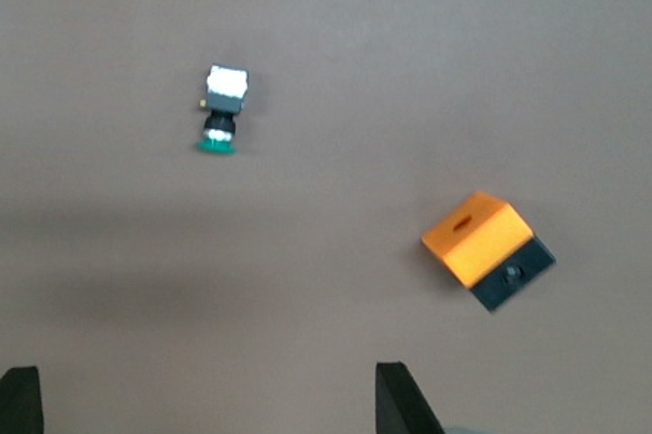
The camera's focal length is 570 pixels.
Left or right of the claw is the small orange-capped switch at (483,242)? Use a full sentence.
Relative to the gripper, the small orange-capped switch at (483,242) is on the right.
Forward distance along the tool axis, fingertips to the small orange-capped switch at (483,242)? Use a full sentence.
Measured along the approach axis, the fingertips are short of the small orange-capped switch at (483,242) by 305 mm.
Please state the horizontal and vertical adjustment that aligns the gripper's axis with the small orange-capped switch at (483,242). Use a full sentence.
The sideways and vertical offset from the gripper's axis to the small orange-capped switch at (483,242) is 212 mm to the right and 39 mm down.
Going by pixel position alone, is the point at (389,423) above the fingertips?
No.
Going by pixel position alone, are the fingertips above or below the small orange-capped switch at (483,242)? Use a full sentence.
The fingertips appear below the small orange-capped switch at (483,242) in the photo.
